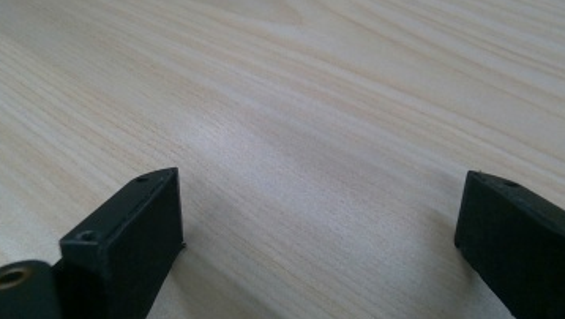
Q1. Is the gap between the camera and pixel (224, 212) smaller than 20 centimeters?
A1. Yep

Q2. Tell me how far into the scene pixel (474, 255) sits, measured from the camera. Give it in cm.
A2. 8.3

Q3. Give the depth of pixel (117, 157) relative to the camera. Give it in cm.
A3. 11.6

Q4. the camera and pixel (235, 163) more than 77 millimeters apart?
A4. Yep

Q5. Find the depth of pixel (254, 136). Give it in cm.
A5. 12.0

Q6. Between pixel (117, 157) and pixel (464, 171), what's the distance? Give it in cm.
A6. 11.7

